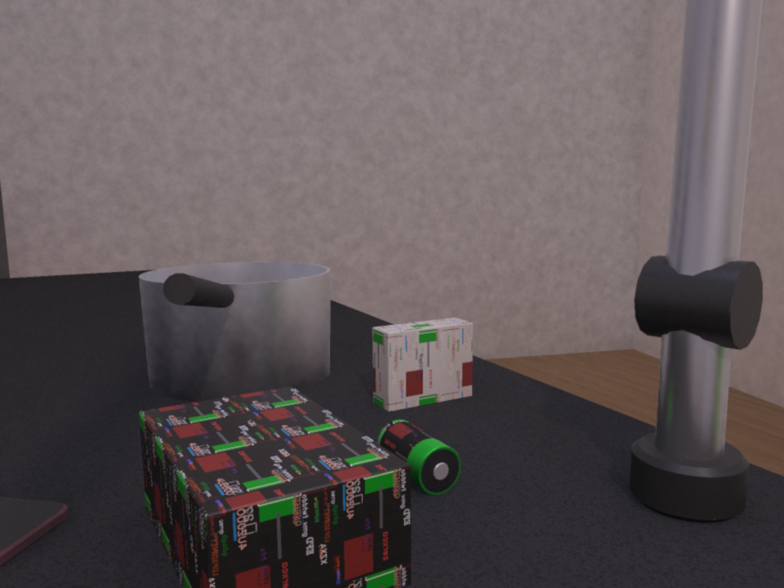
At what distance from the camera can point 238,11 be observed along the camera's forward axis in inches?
138.01

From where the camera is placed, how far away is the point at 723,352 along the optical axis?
15.56 inches

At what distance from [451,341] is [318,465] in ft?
1.037

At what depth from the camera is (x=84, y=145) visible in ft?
11.254

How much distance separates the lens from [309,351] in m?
0.674

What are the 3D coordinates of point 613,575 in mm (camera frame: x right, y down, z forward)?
(116, 147, 346)

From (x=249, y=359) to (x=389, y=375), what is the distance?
0.457 feet

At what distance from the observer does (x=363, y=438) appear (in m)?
0.362

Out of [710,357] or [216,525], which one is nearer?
[216,525]

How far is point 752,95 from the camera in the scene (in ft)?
1.257

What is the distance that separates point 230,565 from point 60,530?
17.2 cm

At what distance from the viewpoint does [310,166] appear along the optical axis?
3711 mm

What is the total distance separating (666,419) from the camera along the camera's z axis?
0.412 meters

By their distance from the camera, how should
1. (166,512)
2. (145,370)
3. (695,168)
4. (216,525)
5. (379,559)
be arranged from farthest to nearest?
(145,370)
(695,168)
(166,512)
(379,559)
(216,525)

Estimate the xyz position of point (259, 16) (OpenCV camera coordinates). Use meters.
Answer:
(-0.709, -1.482, 3.533)

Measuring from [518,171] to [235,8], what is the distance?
72.58 inches

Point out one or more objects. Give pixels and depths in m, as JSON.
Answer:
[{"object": "box", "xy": [421, 363], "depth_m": 0.614}, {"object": "pot", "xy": [238, 332], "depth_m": 0.627}]

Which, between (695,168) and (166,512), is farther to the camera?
(695,168)
